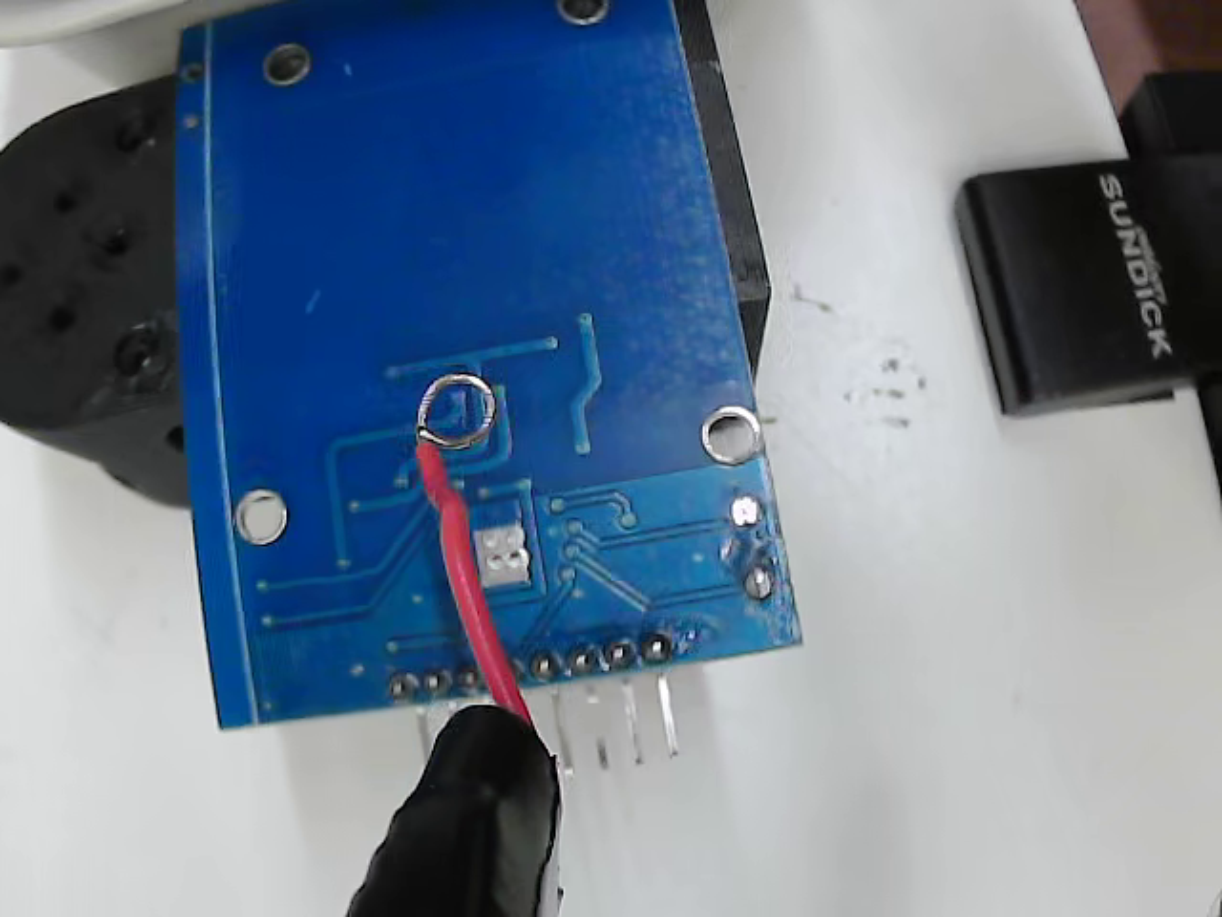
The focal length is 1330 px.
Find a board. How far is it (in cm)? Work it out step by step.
Position in the image: (468, 190)
Opposite edges: (184, 377), (734, 296)
Size in the image = sqrt((734 - 184)^2 + (377 - 296)^2) = 556 px
Real size ≈ 8.7 cm
Depth = focal length * real size / size in the image = 1330 * 8.7 / 556 = 20.8 cm
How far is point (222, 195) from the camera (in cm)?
20.5
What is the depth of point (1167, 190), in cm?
26.7
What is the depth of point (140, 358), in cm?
20.4
